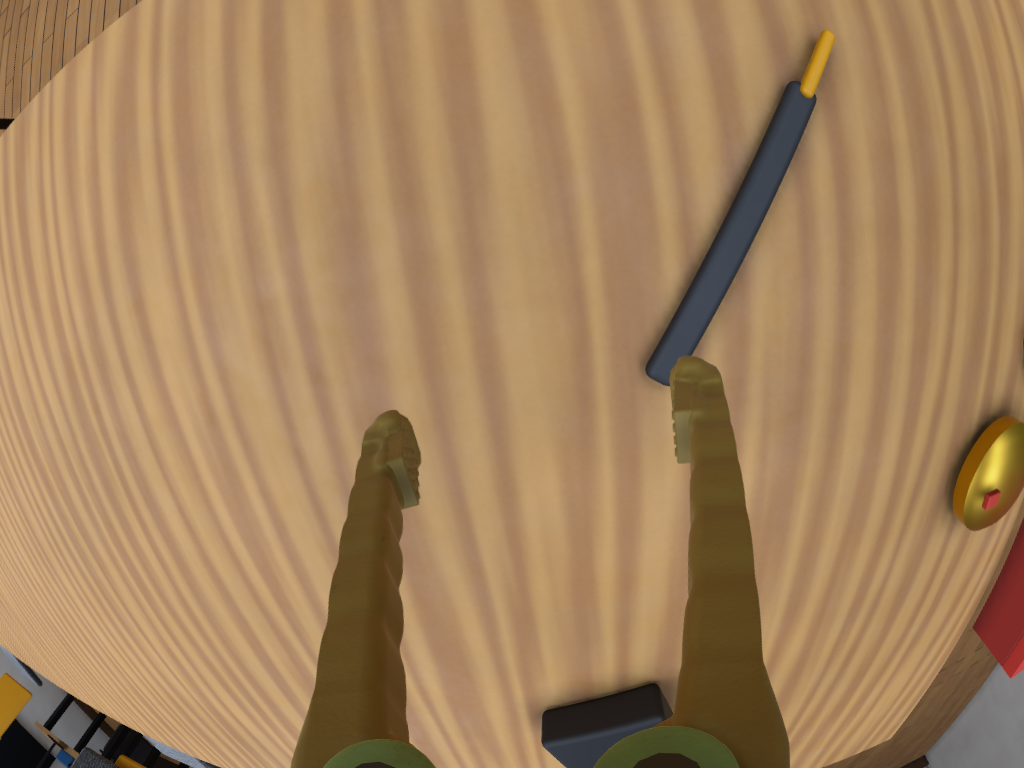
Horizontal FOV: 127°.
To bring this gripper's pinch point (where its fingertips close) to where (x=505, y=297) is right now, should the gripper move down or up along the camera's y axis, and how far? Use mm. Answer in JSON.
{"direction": "up", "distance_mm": 63}

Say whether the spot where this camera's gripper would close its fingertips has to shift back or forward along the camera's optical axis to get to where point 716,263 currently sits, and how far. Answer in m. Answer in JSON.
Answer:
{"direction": "forward", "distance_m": 0.075}

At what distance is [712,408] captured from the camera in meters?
0.13

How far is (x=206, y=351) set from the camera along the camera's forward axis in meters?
0.30

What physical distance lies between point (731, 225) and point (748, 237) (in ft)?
0.04

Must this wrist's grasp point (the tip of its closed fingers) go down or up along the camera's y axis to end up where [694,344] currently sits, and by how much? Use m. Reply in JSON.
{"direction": "up", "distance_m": 0.035}

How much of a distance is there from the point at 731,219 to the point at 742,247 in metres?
0.02

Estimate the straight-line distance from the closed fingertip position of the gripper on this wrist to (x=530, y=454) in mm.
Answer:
143

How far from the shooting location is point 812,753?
46.9cm

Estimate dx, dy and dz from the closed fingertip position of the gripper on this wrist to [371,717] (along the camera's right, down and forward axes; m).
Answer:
(-0.032, 0.039, -0.118)

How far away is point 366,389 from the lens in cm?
30.4

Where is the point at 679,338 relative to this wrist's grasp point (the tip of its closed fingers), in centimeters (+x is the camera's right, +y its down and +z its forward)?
(8.9, -3.8, 9.1)

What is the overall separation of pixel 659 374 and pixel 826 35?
25.7 centimetres

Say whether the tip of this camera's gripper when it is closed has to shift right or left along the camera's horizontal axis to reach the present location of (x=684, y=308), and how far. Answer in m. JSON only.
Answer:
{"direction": "right", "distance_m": 0.091}

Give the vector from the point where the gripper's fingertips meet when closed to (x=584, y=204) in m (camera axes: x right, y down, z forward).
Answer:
(0.032, -0.116, 0.083)

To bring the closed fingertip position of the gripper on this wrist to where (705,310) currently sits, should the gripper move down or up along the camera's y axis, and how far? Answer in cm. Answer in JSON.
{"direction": "up", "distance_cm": 5.5}

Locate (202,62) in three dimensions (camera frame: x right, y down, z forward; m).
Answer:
(-0.229, -0.237, 0.229)

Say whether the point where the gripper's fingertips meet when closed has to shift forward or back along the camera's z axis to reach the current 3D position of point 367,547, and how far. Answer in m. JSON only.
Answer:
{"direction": "back", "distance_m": 0.074}

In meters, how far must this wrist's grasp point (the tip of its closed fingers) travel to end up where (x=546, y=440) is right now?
0.14

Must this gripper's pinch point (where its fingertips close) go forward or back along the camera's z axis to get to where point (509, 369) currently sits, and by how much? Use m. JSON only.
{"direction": "forward", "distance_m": 0.119}
